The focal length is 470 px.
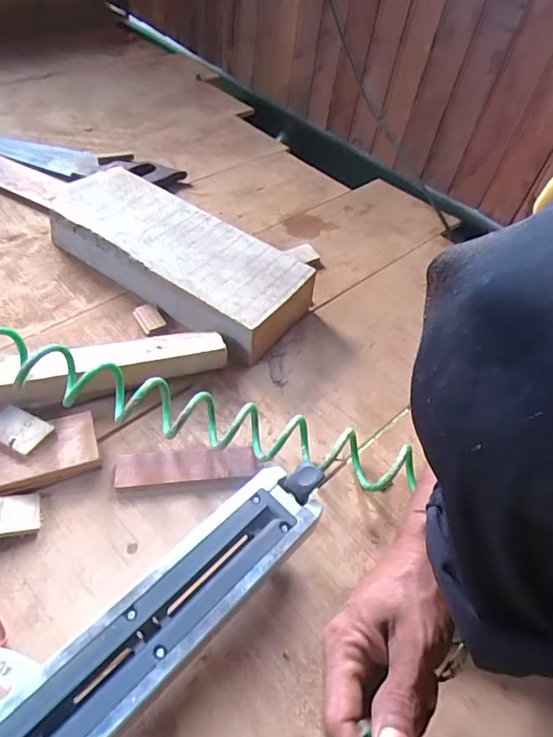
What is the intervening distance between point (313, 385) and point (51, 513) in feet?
1.073

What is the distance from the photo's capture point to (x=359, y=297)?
720mm

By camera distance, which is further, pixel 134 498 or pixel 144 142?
pixel 144 142

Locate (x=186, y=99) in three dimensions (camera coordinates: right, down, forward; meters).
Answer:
(-0.215, -0.648, 1.132)

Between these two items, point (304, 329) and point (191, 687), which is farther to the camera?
point (304, 329)

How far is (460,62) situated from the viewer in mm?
795

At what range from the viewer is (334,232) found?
819 mm

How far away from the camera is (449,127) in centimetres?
88.5

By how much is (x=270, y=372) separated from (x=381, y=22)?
2.259 ft

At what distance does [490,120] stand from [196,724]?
2.938 ft

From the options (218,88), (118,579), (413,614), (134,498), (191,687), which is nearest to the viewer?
(413,614)

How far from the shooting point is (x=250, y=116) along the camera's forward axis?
112.0 cm

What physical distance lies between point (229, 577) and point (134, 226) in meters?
0.496

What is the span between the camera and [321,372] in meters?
0.619

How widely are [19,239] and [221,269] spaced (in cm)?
36.3

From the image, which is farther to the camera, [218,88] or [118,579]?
[218,88]

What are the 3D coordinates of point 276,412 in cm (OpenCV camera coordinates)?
(0.0, 5.3, 57.1)

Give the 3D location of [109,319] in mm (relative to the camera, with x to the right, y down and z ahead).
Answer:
(-227, -67, 640)

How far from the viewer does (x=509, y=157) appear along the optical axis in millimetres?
791

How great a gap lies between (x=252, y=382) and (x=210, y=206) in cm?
40.9

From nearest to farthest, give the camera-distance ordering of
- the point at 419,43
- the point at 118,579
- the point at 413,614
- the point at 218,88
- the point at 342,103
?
the point at 413,614, the point at 118,579, the point at 419,43, the point at 342,103, the point at 218,88

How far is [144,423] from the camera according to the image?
0.540 meters

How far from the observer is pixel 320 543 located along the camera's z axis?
1.545 ft
